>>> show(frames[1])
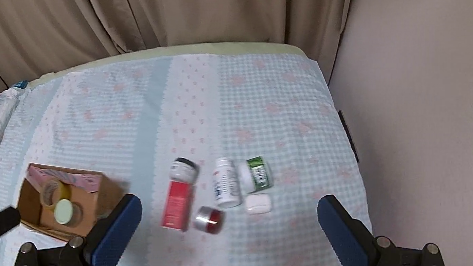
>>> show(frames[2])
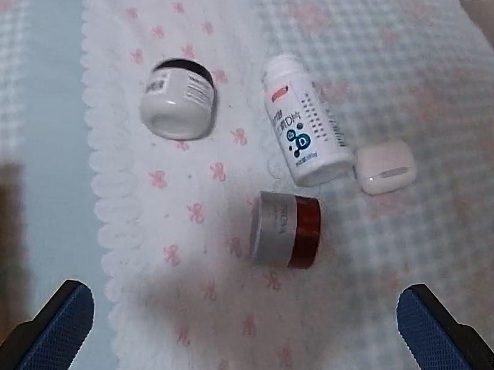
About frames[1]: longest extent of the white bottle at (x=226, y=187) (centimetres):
10.4
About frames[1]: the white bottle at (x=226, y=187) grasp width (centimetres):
4.9
